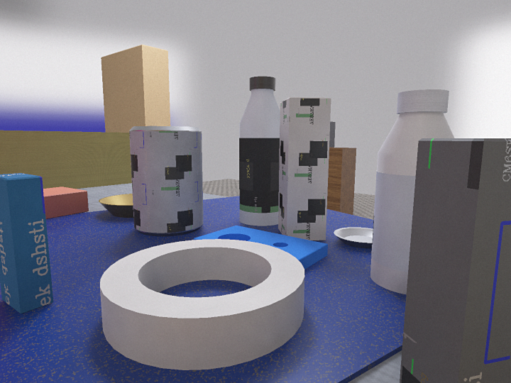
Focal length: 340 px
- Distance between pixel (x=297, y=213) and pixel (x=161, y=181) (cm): 13.5
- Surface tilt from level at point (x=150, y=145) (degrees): 90
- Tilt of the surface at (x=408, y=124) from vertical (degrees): 26
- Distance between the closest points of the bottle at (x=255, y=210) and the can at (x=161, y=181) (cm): 4.5
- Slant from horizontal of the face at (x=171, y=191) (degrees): 90
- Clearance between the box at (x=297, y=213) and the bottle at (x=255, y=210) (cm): 1.7
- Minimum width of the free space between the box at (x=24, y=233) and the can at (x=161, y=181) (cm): 12.8
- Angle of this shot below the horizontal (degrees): 9
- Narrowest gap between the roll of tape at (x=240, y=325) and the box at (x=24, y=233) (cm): 3.6
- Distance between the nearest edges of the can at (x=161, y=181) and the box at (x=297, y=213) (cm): 8.3
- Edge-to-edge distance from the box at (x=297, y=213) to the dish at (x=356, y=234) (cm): 0.8
